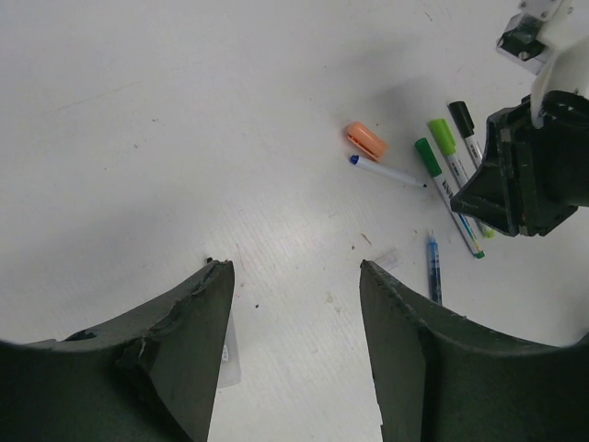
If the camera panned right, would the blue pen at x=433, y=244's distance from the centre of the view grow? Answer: no
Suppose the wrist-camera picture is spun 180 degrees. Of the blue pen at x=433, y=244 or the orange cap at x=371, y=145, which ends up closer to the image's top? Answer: the blue pen
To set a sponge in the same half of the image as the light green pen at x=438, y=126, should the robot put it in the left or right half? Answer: right
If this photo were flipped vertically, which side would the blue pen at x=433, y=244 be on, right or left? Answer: right
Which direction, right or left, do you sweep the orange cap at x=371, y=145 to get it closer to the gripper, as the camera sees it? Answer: left
